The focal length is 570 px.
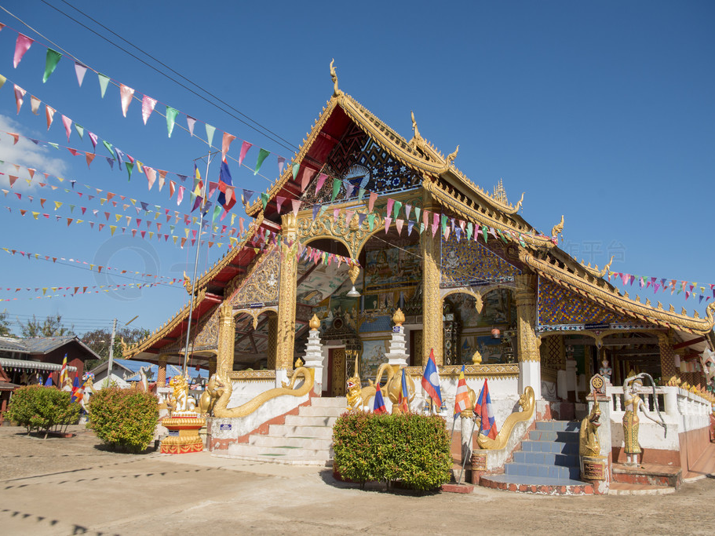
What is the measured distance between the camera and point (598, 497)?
25.7 ft

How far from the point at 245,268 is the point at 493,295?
7141 millimetres

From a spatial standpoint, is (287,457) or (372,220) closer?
(287,457)

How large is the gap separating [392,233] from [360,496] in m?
9.67

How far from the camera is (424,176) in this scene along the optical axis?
1370cm

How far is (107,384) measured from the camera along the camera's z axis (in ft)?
79.8

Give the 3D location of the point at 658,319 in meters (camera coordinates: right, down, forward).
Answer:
(5.67, 0.98, 10.68)

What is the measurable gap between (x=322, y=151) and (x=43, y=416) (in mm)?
10198

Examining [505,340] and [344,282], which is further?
[344,282]

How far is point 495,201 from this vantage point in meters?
14.7

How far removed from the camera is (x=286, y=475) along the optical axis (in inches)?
372

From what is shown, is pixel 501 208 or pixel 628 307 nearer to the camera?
pixel 628 307

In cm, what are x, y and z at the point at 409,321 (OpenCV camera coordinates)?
(156, 160, 1702)

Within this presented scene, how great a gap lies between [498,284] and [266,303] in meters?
6.64

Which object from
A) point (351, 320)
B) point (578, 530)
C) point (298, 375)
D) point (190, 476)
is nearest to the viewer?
point (578, 530)

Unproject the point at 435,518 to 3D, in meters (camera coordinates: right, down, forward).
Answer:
(0.88, 2.81, 6.36)

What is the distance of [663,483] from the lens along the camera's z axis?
823cm

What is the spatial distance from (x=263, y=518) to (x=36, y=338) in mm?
29588

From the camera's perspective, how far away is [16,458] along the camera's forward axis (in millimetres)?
10382

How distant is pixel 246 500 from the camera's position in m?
7.31

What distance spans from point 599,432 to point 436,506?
2934mm

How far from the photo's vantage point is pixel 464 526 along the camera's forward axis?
19.5 ft

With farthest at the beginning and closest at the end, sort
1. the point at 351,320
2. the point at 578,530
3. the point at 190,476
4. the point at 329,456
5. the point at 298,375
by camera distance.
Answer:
the point at 351,320 → the point at 298,375 → the point at 329,456 → the point at 190,476 → the point at 578,530
